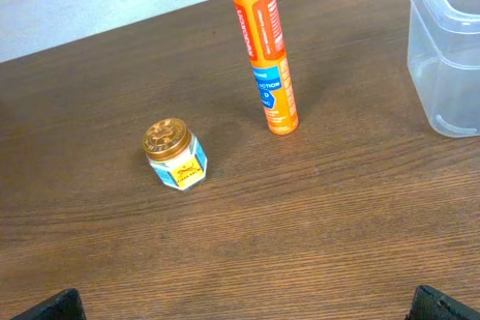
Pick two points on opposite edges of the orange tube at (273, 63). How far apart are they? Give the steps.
True size: about 2.7 cm
Edge pixels: (252, 69), (286, 60)
Size in the image = sqrt((286 - 252)^2 + (69 - 60)^2) = 35 px
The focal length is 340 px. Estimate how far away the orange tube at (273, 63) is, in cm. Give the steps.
Distance from the camera = focal length * true size / size in the image = 340 * 2.7 / 35 = 26.2 cm
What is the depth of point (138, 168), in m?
0.33
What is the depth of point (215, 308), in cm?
22.2
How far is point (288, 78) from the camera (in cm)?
26.9
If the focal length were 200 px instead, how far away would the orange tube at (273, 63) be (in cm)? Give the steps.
Distance from the camera = focal length * true size / size in the image = 200 * 2.7 / 35 = 15.4 cm
